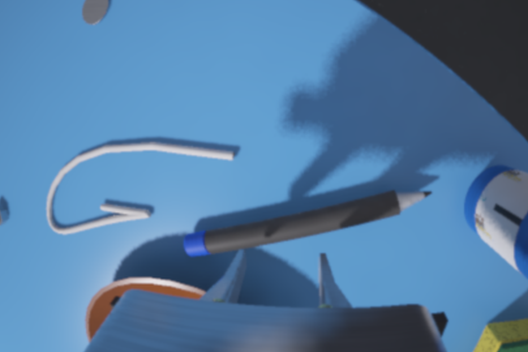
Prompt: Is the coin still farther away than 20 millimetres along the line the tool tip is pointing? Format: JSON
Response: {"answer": true}

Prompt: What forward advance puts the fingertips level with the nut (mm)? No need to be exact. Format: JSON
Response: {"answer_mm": 25}

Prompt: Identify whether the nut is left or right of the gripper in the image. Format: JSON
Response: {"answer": "left"}

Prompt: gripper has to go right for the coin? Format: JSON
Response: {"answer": false}

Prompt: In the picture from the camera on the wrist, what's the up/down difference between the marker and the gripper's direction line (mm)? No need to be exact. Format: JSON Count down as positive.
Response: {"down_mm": -13}

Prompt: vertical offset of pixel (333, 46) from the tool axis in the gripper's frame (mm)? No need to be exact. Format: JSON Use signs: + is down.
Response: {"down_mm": -99}

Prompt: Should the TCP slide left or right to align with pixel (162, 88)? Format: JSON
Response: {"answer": "left"}

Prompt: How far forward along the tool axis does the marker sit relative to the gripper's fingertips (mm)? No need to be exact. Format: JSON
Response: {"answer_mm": 14}

